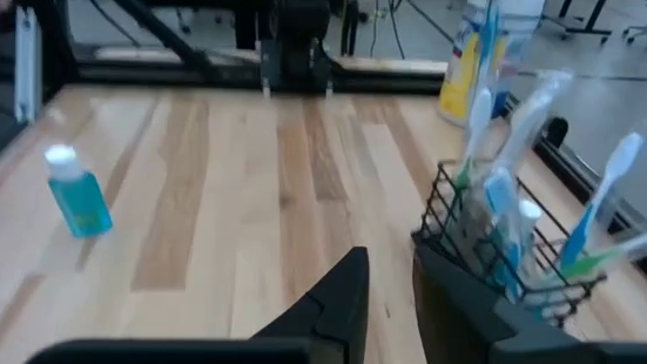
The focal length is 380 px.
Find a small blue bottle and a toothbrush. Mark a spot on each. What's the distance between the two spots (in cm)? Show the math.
Small blue bottle: at (74, 184), depth ~ 33.6 cm
Toothbrush: at (621, 159), depth ~ 26.0 cm
Offset in the image plane ~ 43.3 cm
Depth offset = 33.6 - 26.0 = 7.6 cm
Straight-line distance = sqrt(offset in the image plane**2 + depth offset**2) = sqrt(43.3**2 + 7.6**2) = 44.0 cm
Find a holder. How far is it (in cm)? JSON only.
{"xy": [455, 230], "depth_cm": 34.1}
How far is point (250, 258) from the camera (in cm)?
37.7
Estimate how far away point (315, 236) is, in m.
0.41
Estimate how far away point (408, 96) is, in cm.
70.9
